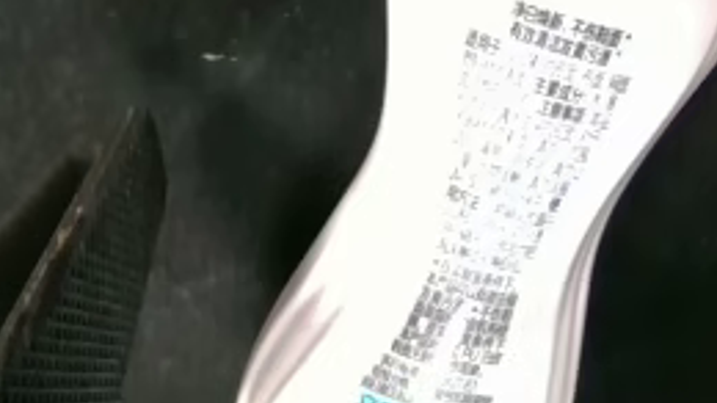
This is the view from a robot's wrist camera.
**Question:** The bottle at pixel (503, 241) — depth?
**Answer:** about 4.3 inches

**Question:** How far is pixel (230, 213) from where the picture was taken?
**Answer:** about 5.8 inches

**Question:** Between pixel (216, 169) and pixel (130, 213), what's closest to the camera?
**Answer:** pixel (130, 213)

